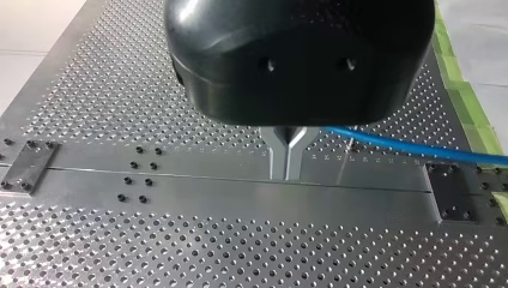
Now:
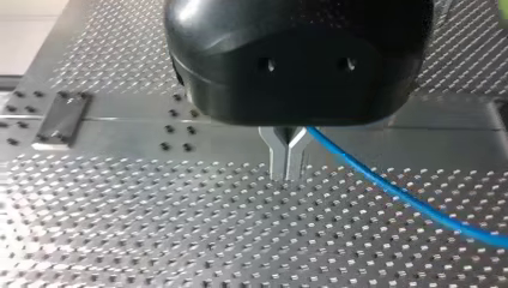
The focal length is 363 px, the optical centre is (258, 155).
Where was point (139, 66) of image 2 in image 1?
[108, 118]
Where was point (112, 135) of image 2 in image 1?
[73, 184]
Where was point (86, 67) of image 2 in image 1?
[58, 117]
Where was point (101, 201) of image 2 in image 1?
[54, 249]
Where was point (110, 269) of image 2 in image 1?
out of view
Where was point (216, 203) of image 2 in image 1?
[164, 255]
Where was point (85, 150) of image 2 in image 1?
[46, 199]
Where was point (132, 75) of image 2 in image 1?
[100, 126]
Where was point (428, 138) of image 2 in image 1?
[366, 198]
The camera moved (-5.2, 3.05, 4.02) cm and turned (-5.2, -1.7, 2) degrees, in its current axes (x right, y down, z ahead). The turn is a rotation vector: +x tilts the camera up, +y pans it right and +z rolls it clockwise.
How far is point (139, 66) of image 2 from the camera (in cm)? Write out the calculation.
Same point in image 1: (108, 118)
Lens distortion: small
Corrected for the turn = (108, 118) rotated by (5.2, 1.7, -2) degrees = (117, 90)
Disparity in y = 90 − 66 = 24 px
Pixels from centre = 90 − 155 = -65 px
Depth = (focal length × move down − pixels from centre × move ahead) ÷ disparity = (363 × 3.05 − (-65) × 4.02) ÷ 24 = (1107.15 − (-261.3)) ÷ 24 = 1368.45 ÷ 24 = 57.0 cm
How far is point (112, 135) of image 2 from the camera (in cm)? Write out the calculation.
Same point in image 1: (73, 184)
Lens distortion: small
Corrected for the turn = (73, 184) rotated by (5.2, 1.7, -2) degrees = (88, 157)
Disparity in x = 88 − 112 = -24 px
Pixels from centre = 88 − 258 = -170 px
Depth = (focal length × move right − pixels from centre × move ahead) ÷ disparity = (363 × (-5.2) − (-170) × 4.02) ÷ (-24) = (-1887.6 − (-683.4)) ÷ (-24) = -1204.2 ÷ (-24) = 50.2 cm
